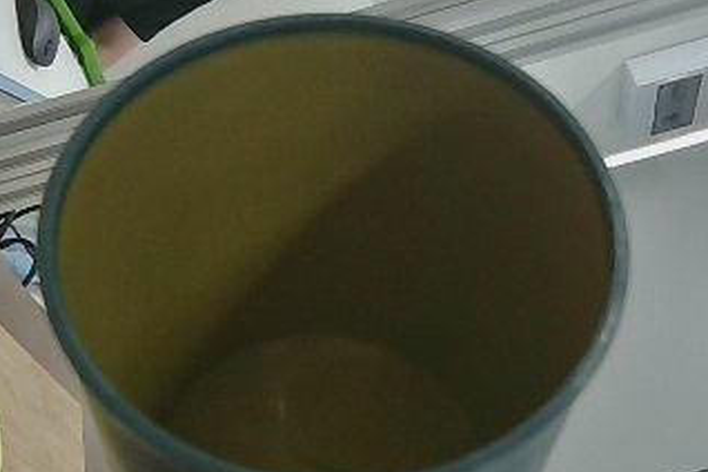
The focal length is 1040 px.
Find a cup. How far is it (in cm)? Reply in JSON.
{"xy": [332, 239], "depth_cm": 18.4}
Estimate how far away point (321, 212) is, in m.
0.18
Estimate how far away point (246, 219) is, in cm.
17.7
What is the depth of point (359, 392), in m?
0.20
